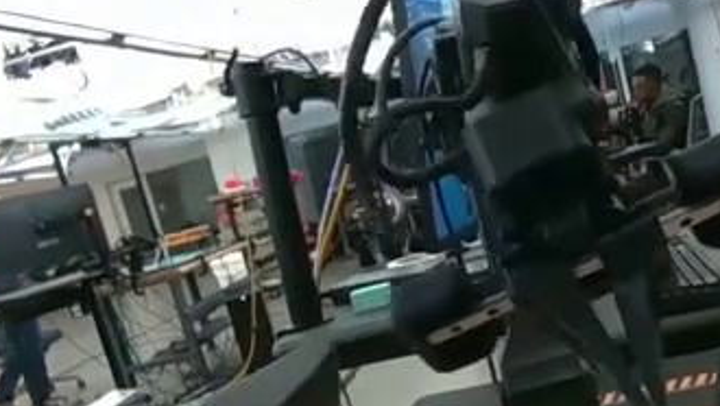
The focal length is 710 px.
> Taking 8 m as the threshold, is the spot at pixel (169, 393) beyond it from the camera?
No
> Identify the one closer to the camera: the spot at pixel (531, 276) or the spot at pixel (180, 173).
The spot at pixel (531, 276)
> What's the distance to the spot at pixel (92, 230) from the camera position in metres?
Around 4.28 m
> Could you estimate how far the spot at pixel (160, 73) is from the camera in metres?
Around 5.14 m
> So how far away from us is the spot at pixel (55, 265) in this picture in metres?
Around 4.11 m
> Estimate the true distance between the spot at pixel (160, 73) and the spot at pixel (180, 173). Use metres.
Around 0.69 m
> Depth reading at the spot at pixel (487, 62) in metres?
Around 0.33 m
